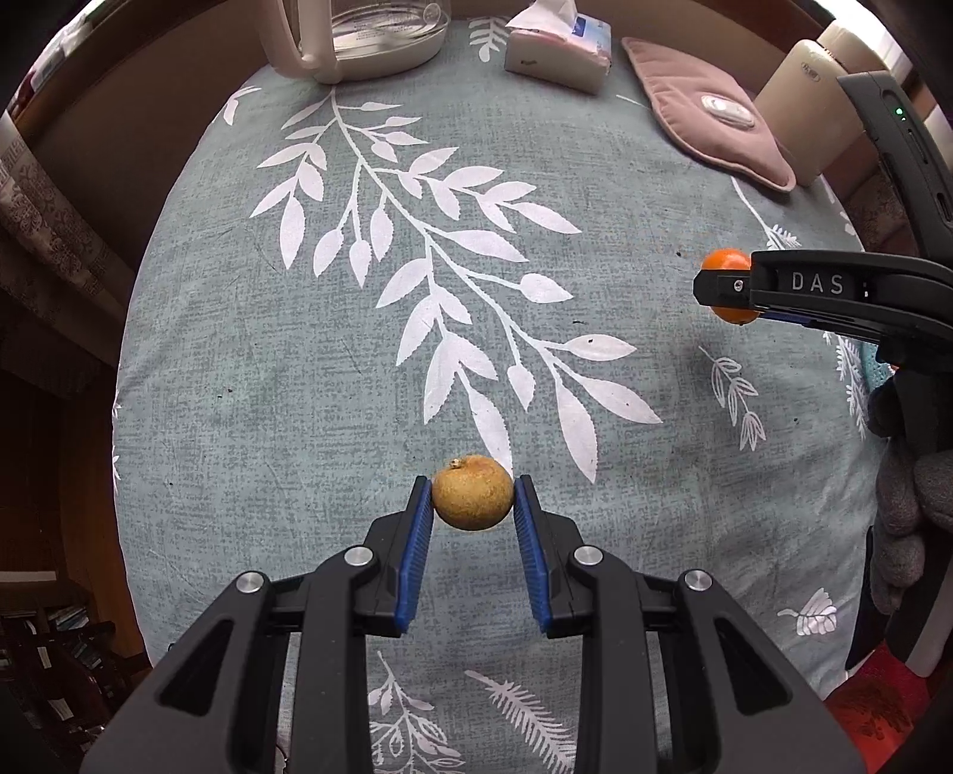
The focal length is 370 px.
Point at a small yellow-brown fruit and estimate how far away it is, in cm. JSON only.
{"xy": [475, 487], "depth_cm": 11.0}
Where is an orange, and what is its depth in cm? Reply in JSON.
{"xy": [722, 259], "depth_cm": 14.6}
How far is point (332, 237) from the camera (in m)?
0.188
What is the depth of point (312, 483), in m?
0.162
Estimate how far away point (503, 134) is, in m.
0.211
